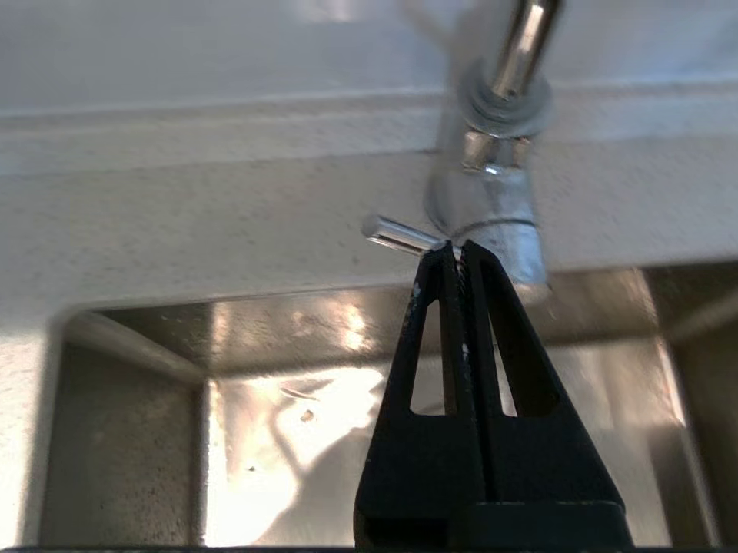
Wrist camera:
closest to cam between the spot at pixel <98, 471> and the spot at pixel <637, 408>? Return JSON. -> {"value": "spot at pixel <98, 471>"}
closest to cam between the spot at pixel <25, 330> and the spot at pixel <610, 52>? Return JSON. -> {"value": "spot at pixel <610, 52>"}
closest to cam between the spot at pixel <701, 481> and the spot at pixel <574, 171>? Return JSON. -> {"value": "spot at pixel <574, 171>"}
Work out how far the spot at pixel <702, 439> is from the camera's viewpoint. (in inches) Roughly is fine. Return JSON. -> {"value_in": 17}
